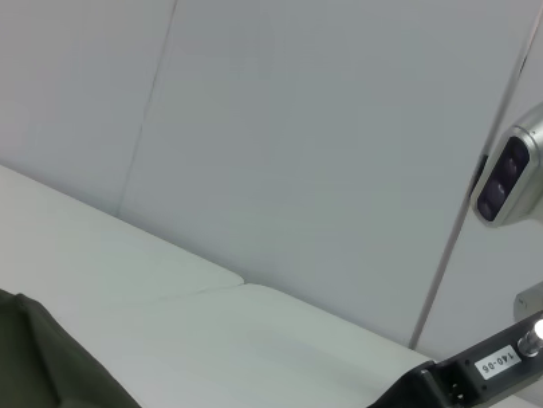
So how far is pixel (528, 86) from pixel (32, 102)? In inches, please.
23.8in.
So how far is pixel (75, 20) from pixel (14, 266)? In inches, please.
17.2in.
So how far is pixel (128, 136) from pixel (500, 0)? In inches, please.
17.5in.
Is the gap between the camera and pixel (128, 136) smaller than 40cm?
Nope.
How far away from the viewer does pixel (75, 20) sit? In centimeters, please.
101.3cm.
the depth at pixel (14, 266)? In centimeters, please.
67.8cm.
